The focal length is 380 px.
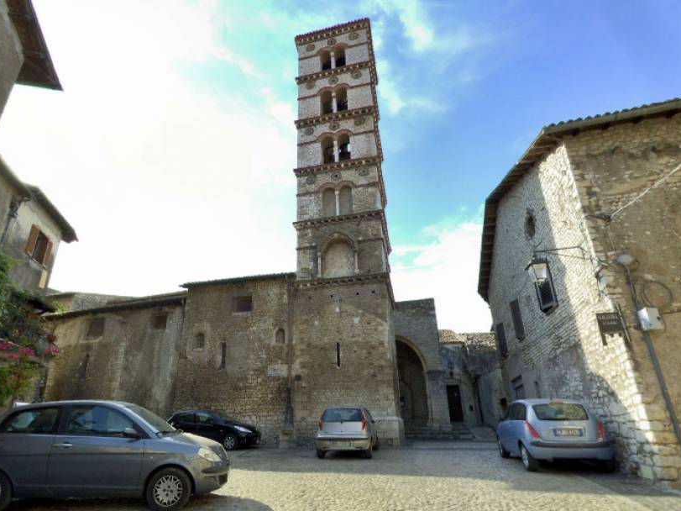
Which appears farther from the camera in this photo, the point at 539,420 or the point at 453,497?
the point at 539,420

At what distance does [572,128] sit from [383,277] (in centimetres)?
881

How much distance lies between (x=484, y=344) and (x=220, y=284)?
1845cm

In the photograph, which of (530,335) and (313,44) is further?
(313,44)

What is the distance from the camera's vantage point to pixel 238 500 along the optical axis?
5.67 meters

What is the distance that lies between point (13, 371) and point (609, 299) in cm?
1098

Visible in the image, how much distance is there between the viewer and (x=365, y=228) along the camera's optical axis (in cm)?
1689

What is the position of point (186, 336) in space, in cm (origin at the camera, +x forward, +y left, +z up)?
(1656, 650, -346)

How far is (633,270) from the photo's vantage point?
23.2 ft

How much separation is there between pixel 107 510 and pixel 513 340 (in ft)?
41.7

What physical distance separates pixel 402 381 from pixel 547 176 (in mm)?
16222

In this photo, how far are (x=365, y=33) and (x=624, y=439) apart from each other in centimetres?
2262

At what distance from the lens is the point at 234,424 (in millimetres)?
13213

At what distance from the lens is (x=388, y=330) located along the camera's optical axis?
1479cm

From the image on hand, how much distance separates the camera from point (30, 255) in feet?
41.9

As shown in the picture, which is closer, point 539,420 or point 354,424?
point 539,420

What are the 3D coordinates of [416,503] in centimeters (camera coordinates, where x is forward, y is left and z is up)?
(522, -108, -348)

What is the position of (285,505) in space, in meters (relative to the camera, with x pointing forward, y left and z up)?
(5.36, 0.75, -3.52)

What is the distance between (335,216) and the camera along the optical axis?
1727cm

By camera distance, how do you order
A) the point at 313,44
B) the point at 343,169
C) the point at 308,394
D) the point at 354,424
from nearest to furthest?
1. the point at 354,424
2. the point at 308,394
3. the point at 343,169
4. the point at 313,44

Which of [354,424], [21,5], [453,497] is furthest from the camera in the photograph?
[354,424]

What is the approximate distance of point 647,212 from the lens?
7.47 metres

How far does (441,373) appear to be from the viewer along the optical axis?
18958 mm
